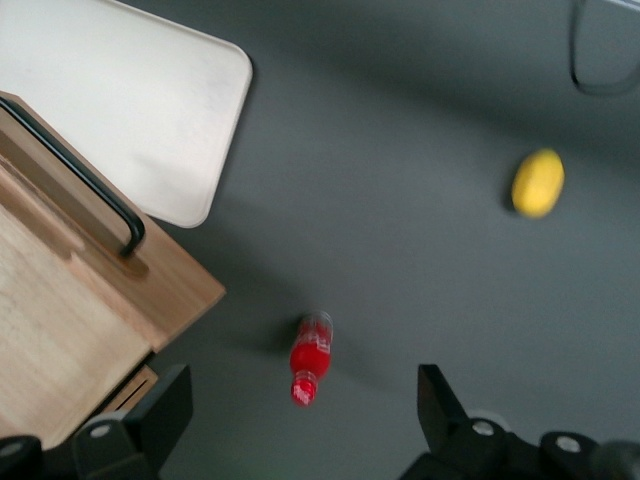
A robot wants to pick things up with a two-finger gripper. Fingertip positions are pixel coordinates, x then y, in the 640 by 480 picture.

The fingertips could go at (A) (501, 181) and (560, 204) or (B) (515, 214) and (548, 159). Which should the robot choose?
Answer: A

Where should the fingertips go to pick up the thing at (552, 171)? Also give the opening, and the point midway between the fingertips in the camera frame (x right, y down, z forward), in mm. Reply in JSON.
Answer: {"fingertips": [[507, 171], [564, 192]], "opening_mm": 84, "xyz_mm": [289, -81, 523]}

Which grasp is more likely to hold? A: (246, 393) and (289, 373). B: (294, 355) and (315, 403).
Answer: B

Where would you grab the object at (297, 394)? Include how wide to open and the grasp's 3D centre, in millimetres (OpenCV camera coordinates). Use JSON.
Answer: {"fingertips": [[287, 367], [324, 387]], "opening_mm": 49, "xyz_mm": [-21, 160, 448]}

